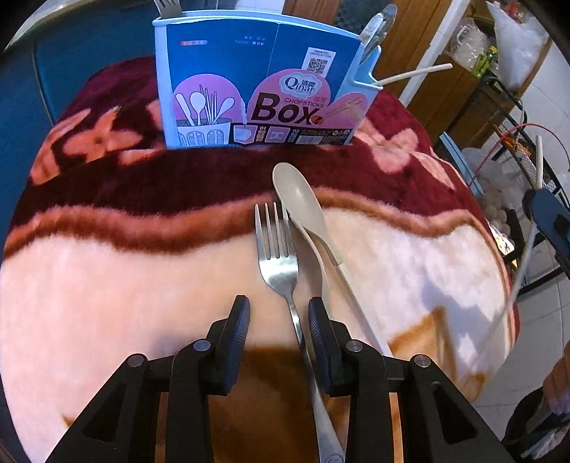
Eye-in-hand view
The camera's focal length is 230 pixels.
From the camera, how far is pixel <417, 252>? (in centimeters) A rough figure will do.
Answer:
17 cm
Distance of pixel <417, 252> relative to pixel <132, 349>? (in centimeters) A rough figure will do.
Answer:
21 cm
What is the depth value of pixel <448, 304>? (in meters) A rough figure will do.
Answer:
0.15 m
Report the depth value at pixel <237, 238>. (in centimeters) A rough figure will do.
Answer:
14 cm
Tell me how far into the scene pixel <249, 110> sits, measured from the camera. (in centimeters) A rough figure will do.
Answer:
15 cm
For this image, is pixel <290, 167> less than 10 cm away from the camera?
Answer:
no
